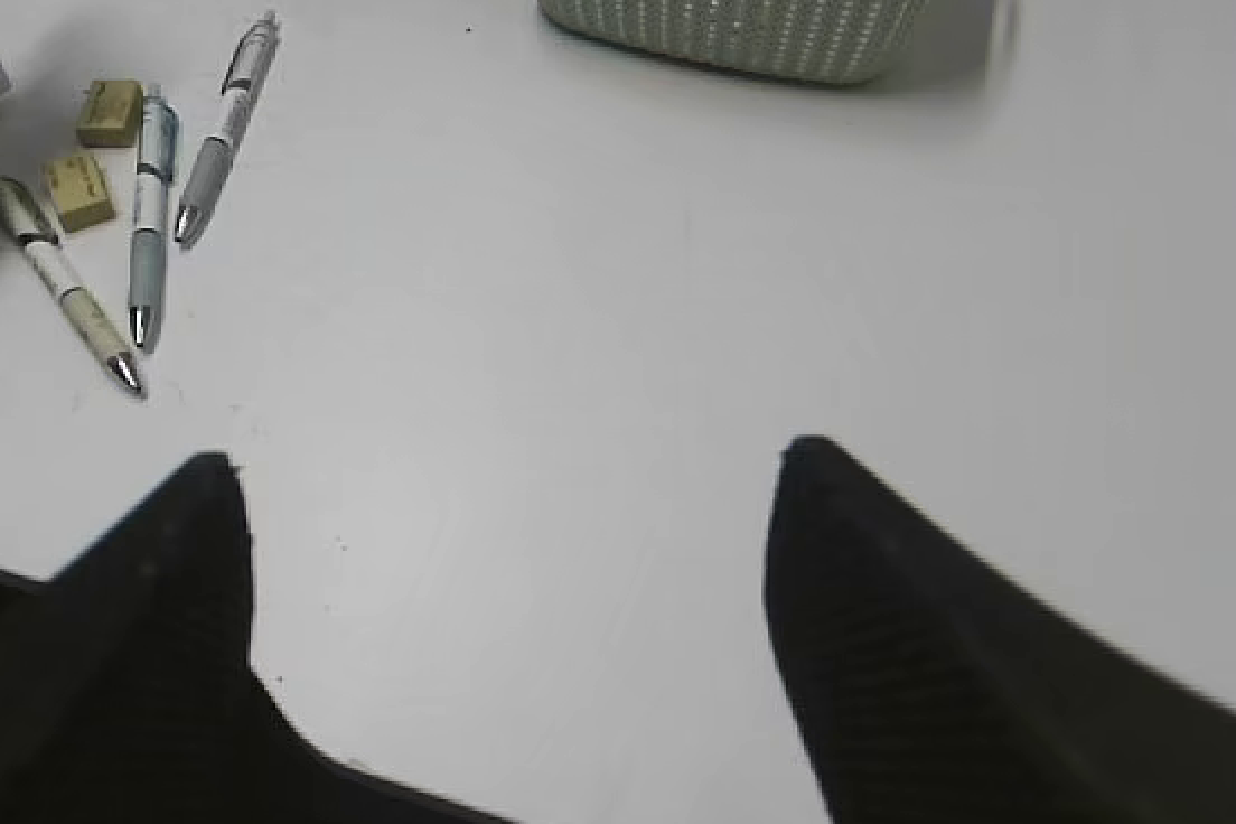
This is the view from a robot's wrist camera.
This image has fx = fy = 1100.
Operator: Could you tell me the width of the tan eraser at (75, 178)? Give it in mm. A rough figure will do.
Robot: 22 millimetres, roughly.
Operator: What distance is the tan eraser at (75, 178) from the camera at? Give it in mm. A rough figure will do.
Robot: Estimated at 456 millimetres.
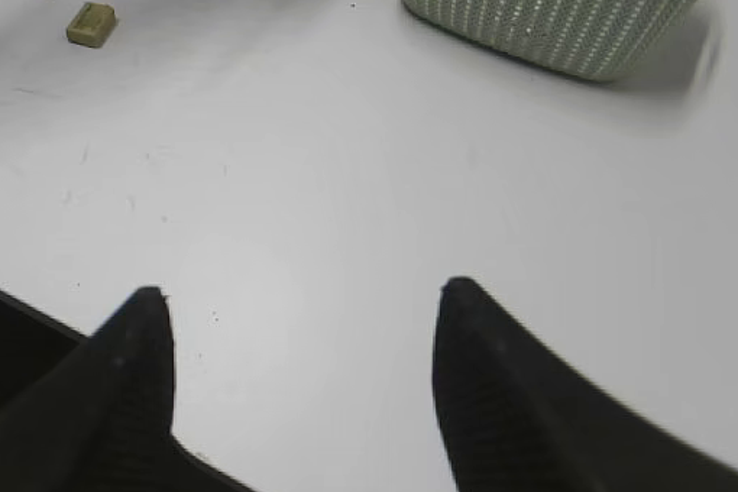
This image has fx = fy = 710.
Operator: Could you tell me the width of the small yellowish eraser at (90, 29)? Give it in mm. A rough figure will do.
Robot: 24 millimetres, roughly.
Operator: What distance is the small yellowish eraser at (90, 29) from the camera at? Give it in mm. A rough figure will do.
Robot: Estimated at 479 millimetres.
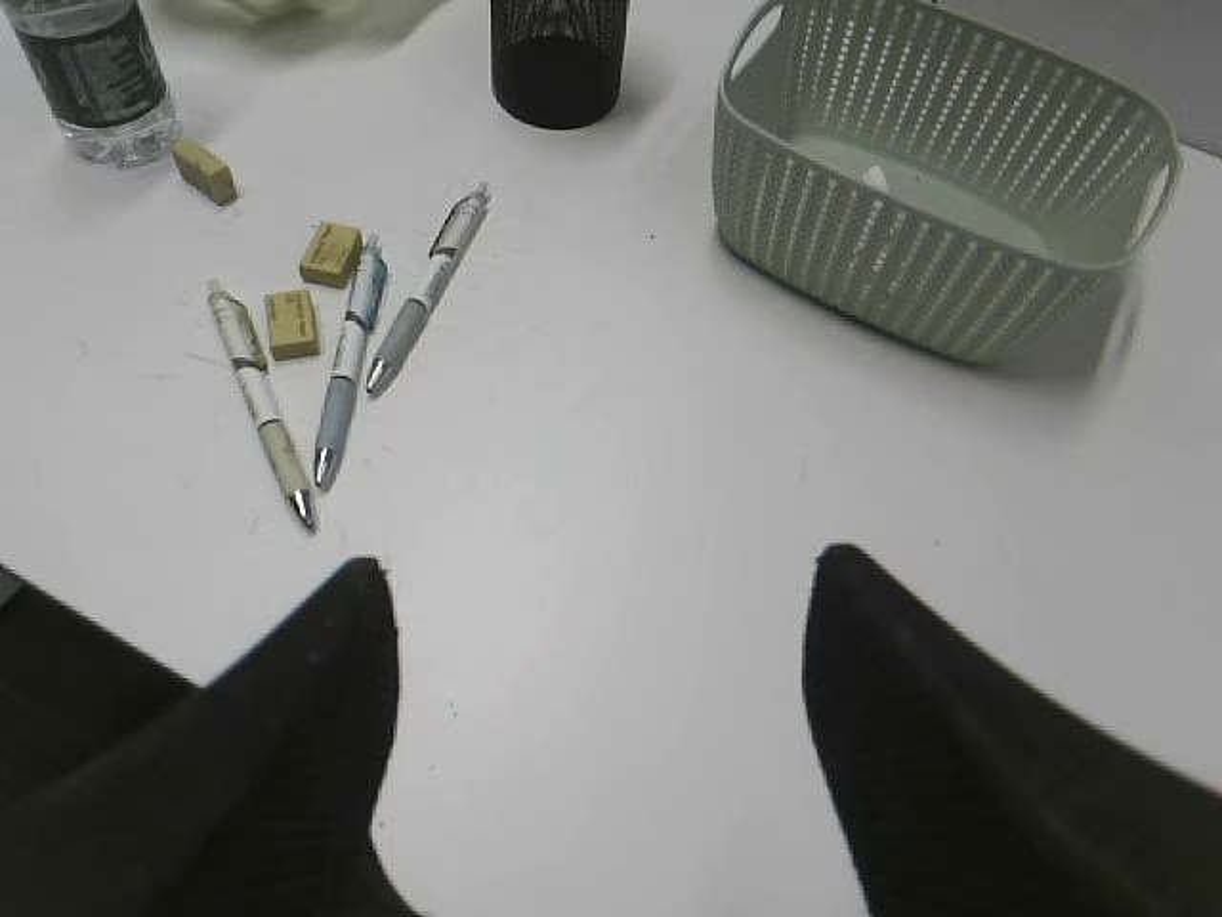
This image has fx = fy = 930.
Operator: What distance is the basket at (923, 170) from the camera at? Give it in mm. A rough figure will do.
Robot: Estimated at 548 millimetres.
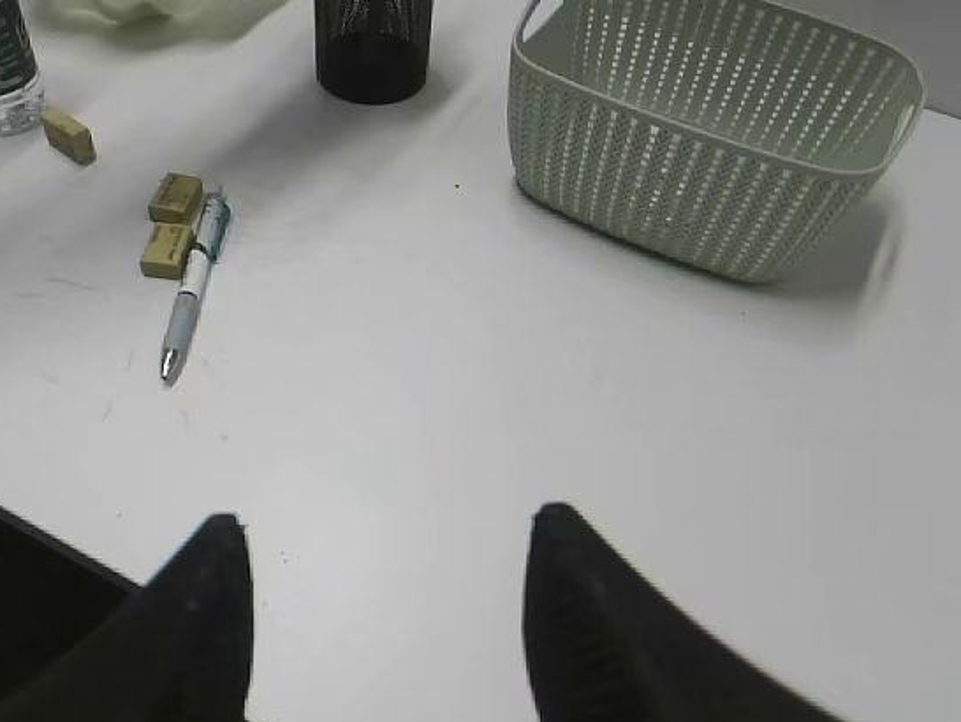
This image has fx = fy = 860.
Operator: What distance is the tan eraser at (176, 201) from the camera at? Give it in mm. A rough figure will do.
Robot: Estimated at 489 millimetres.
